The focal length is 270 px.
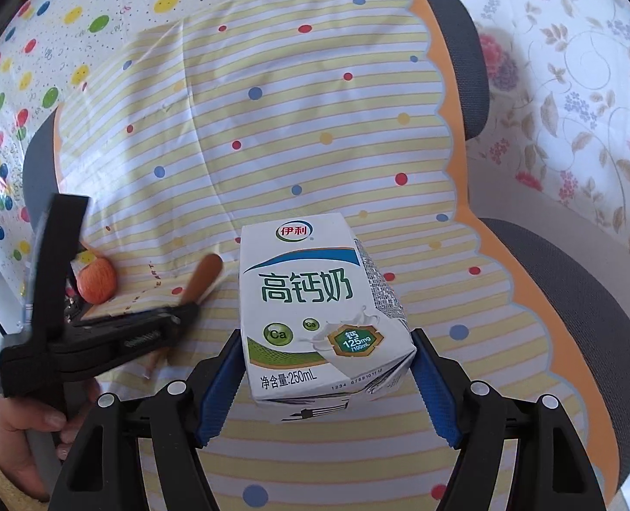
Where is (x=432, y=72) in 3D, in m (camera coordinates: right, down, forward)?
(0.129, -0.210, 0.228)

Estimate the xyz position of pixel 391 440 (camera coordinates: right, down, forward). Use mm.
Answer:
(42, 105, 121)

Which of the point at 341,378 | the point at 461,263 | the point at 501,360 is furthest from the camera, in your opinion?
the point at 461,263

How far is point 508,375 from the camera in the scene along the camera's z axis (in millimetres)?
127

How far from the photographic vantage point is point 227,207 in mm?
299

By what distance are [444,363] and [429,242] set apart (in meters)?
0.205

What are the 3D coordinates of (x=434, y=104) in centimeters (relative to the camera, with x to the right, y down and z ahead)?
(13.3, -17.4, 24.6)

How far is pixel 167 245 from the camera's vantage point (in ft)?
1.042

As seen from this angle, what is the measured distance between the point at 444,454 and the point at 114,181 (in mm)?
419

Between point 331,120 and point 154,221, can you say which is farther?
point 154,221

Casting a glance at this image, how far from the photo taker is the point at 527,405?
0.190 feet

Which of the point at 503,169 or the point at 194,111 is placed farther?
the point at 503,169

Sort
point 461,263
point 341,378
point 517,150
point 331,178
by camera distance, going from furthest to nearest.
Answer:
1. point 517,150
2. point 331,178
3. point 461,263
4. point 341,378

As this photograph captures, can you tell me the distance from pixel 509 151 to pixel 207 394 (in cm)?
63.9

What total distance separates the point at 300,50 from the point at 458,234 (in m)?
0.268

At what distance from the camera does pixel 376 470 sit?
0.352 ft

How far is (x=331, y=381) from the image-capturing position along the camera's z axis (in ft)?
0.279

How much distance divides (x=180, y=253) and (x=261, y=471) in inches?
11.41

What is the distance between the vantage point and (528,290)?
171 millimetres

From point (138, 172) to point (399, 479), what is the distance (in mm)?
374

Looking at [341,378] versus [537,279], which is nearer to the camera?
[341,378]

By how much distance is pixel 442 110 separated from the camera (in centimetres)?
24.8

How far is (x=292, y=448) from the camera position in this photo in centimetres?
12.7
